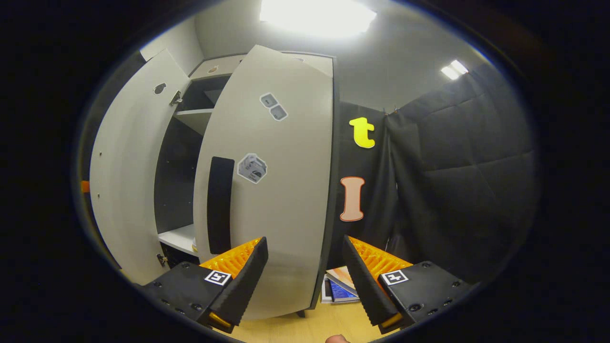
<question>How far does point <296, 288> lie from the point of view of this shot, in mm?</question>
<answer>~283 mm</answer>
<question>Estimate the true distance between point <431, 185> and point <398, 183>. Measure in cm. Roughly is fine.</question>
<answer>~28 cm</answer>
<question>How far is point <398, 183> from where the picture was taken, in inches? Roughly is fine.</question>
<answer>~34 in</answer>
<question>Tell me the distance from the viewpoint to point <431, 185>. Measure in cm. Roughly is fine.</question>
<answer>~58 cm</answer>
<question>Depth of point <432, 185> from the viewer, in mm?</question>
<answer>~578 mm</answer>
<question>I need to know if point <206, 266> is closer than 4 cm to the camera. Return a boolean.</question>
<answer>false</answer>
